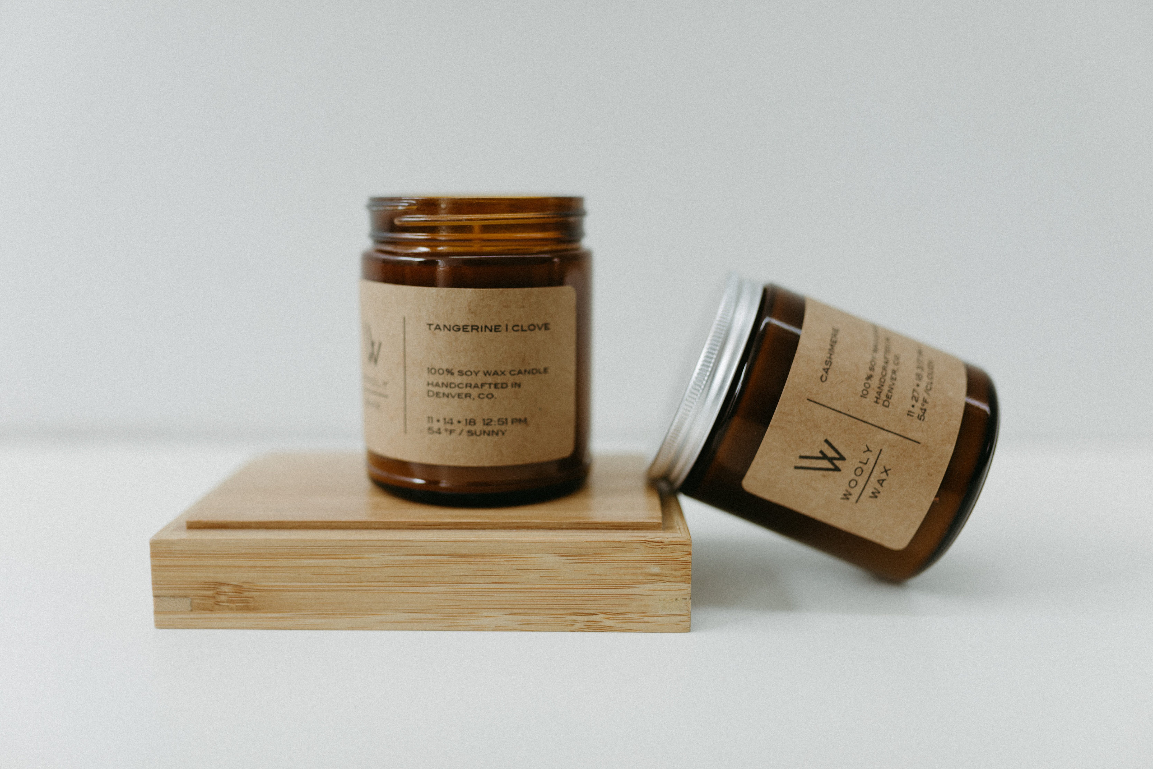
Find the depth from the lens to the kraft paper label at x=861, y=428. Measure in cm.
42.1 centimeters
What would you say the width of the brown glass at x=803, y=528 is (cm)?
7.3 centimeters
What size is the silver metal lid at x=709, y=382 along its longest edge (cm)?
6.6 centimeters
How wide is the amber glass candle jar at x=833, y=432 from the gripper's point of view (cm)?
6.9 centimeters
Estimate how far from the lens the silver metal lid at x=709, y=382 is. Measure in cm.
41.7 centimeters
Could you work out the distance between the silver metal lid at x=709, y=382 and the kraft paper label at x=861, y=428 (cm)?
4.9 centimeters
